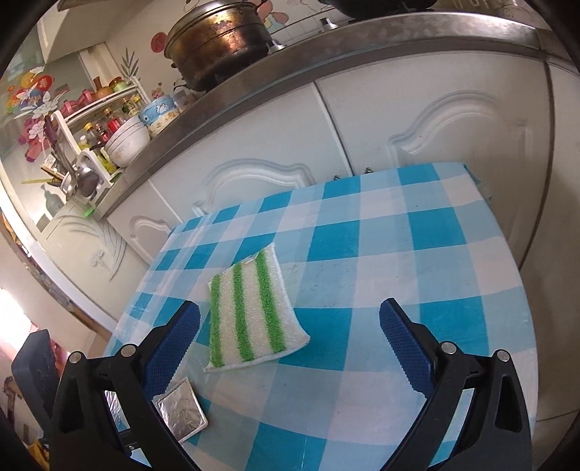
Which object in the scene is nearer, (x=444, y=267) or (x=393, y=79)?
(x=444, y=267)

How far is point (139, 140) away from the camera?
423mm

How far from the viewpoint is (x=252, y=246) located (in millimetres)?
308

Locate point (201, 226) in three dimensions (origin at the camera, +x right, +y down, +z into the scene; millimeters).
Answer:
(-187, -28, 437)

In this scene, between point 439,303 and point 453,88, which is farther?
point 453,88

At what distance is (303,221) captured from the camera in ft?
0.973

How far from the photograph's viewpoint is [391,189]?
0.266m

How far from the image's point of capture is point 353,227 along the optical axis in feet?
0.819

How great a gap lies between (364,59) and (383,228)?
0.703 feet

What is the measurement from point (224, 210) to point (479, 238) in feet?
1.412

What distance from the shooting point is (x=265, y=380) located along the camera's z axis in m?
0.162

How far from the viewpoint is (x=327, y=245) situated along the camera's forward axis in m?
0.247

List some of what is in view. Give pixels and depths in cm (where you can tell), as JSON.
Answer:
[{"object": "sponge cloth", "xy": [250, 315], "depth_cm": 19.1}, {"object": "utensil rack", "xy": [79, 170]}, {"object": "foil packet", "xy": [183, 409], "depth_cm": 15.1}, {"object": "big pot", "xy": [217, 40]}]

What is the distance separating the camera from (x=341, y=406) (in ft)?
0.409

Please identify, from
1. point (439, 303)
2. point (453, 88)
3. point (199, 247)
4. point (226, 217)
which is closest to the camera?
point (439, 303)

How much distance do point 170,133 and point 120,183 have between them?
0.847ft

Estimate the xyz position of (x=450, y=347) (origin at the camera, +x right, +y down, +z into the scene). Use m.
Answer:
(0.062, 0.042, 0.063)

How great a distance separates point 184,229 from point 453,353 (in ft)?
1.708
